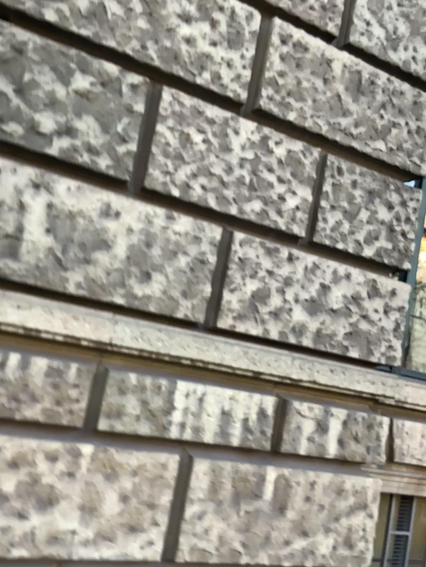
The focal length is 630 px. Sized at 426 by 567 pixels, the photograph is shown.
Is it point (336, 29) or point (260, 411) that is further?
point (336, 29)

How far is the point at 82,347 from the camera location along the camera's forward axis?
8.24ft

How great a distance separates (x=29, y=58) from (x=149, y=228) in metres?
0.80

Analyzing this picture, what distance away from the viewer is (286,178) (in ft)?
9.77

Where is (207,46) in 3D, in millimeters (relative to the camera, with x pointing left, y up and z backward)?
(23, 1051, -2831)

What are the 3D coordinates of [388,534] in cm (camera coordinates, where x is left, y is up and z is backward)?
(-108, -155, -377)

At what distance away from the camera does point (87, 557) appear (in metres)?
2.46

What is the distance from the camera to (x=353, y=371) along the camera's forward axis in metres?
3.12

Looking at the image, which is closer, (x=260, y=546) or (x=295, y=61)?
(x=260, y=546)

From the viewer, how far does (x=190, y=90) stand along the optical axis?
2783mm

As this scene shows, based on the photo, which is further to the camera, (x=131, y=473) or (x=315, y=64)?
(x=315, y=64)

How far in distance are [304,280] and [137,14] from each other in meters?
1.37

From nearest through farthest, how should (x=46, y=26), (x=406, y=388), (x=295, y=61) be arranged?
(x=46, y=26) < (x=295, y=61) < (x=406, y=388)

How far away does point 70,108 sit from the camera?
2.54 meters

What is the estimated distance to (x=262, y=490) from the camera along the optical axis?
9.28 feet

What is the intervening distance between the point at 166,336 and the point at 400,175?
156cm

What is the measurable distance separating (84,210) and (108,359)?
610 mm

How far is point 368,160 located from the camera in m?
3.20

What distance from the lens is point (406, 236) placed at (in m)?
3.28

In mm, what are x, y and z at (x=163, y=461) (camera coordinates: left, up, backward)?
(209, -757, -2630)

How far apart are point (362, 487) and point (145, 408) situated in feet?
4.12

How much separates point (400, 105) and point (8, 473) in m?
2.59

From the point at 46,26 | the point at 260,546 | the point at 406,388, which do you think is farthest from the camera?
the point at 406,388
